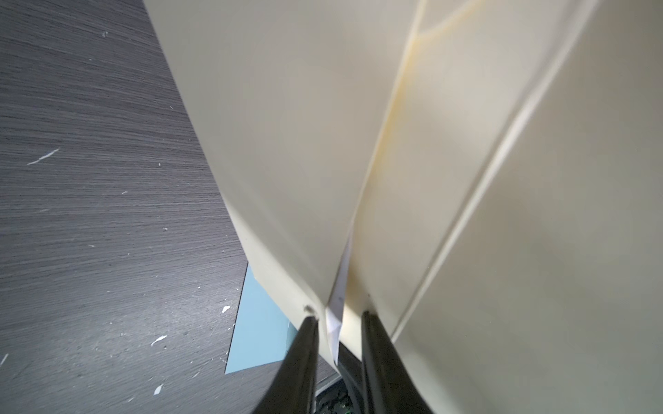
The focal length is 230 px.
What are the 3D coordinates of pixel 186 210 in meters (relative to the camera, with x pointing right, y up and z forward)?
(-0.186, -0.014, 0.285)

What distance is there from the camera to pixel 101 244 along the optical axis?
9.41 inches

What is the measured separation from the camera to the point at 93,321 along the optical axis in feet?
0.79

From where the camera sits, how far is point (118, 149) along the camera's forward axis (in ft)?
0.79

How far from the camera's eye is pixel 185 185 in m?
0.28

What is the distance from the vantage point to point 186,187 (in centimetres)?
28.4

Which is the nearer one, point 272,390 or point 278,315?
point 272,390

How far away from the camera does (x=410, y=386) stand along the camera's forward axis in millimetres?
61

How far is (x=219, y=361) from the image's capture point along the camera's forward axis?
0.33m

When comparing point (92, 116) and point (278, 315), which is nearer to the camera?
point (92, 116)

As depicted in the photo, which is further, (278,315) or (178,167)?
(278,315)

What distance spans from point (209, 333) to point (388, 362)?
1.096ft

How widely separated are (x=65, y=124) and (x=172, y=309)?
211mm

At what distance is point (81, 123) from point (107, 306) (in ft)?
0.58

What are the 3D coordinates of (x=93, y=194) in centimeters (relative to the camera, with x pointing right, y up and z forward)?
(-24.5, 0.5, 23.2)

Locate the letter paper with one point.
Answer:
[337, 297]

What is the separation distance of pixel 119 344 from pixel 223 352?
11.9cm

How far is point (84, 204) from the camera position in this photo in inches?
9.01
